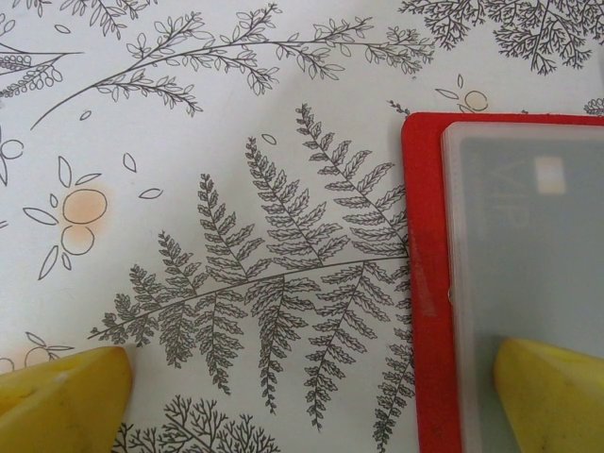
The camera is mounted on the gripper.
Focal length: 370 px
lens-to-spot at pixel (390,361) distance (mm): 100
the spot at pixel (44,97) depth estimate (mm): 116
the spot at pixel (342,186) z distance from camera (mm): 111
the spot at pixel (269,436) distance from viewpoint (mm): 95
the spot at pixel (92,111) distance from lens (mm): 115
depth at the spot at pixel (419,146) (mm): 110
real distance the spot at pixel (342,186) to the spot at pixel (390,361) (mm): 52
